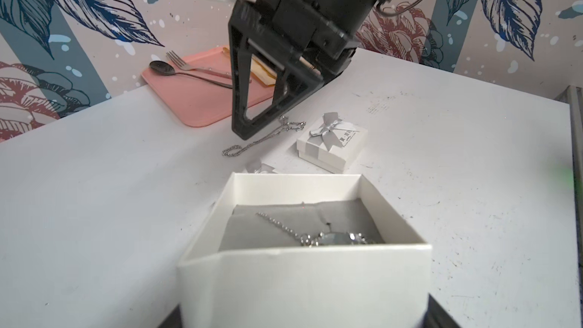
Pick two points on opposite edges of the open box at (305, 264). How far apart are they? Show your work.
Real size ~ 6.9 cm
Endpoints: (177, 277), (431, 253)
Size in the image = sqrt((431 - 177)**2 + (277 - 253)**2) = 255 px
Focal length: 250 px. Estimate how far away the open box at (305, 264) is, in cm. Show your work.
Depth = focal length * real size / size in the image = 250 * 6.9 / 255 = 6.8 cm
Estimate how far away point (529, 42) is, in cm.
53.5
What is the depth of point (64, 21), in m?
0.430
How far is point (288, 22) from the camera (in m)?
0.164
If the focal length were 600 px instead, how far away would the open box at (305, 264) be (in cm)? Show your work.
Depth = focal length * real size / size in the image = 600 * 6.9 / 255 = 16.2 cm
